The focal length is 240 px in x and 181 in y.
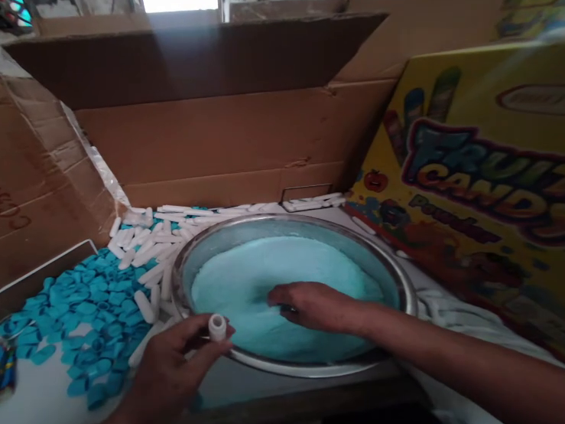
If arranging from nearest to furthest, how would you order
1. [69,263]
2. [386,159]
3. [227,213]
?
[69,263] → [386,159] → [227,213]

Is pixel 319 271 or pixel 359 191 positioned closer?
pixel 319 271

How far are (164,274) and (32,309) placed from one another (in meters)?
0.257

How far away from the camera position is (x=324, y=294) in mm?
334

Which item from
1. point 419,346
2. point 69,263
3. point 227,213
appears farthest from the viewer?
point 227,213

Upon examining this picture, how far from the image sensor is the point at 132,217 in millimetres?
559

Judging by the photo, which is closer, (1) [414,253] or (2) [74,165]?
(2) [74,165]

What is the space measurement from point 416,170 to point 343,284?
1.049 ft

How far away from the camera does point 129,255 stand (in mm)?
469

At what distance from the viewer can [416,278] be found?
601 mm

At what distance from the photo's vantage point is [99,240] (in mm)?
476

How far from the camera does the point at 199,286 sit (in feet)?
1.389

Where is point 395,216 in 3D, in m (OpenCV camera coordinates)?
(0.236, 0.013, 0.627)

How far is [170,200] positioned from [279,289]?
44.4 centimetres

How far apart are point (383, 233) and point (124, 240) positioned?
63.1 centimetres

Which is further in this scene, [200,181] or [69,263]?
[200,181]

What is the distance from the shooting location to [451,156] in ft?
1.616

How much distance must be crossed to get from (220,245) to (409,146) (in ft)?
1.517

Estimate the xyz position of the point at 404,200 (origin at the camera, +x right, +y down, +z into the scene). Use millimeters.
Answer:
(238, -34, 589)

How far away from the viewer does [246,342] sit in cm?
35.2

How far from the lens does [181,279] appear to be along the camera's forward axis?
1.251ft

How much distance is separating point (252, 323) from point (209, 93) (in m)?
1.809

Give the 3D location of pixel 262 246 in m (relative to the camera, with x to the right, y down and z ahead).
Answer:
(-0.047, 0.102, 0.547)
